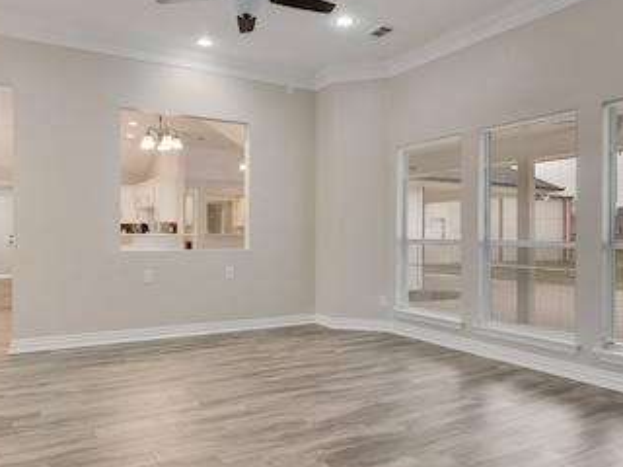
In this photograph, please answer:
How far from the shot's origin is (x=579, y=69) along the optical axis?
411cm

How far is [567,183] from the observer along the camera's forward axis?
171 inches

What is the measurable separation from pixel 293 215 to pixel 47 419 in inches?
149

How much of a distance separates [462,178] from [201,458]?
12.2ft

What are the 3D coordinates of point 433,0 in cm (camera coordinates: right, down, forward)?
(104, -203, 437)

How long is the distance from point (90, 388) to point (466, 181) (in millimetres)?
3876

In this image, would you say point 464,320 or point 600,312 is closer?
point 600,312

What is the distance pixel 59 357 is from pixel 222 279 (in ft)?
6.30

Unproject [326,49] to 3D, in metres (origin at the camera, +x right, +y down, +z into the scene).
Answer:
(0.14, -2.02, 5.43)

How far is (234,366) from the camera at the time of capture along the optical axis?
4280 mm

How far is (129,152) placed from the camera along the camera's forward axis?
11.5 m

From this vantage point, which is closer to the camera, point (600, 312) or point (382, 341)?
point (600, 312)

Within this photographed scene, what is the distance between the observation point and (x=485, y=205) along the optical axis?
4.96m

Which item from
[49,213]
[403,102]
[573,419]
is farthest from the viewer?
[403,102]

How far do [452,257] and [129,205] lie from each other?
1008 cm

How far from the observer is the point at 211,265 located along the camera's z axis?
5.68m

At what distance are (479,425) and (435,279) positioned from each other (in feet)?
8.82

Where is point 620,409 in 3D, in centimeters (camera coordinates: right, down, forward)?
(204, 117, 345)

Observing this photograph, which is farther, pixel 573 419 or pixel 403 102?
pixel 403 102

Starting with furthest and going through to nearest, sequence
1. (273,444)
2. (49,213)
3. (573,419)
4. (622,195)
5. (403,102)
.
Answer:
(403,102), (49,213), (622,195), (573,419), (273,444)

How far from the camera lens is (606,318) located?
3979 mm

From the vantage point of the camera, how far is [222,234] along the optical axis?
10.7 m

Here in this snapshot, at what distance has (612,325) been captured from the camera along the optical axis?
13.1 ft
